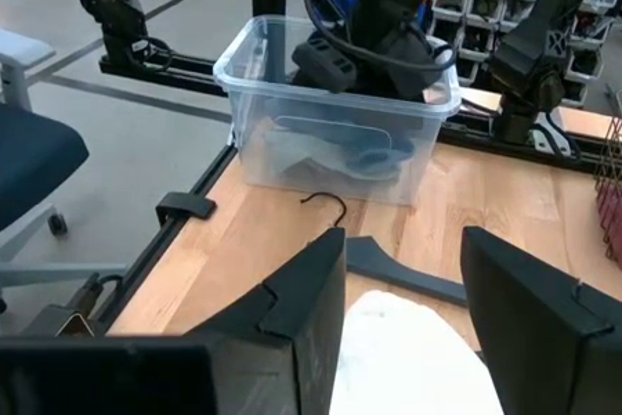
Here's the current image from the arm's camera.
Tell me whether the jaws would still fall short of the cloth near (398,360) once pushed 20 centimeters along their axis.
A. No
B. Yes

A. No

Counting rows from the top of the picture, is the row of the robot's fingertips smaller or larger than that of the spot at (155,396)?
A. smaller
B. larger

A. smaller

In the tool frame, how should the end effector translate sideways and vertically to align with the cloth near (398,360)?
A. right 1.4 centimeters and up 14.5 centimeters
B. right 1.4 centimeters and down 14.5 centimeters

B. right 1.4 centimeters and down 14.5 centimeters

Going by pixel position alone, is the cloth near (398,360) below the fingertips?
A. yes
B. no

A. yes

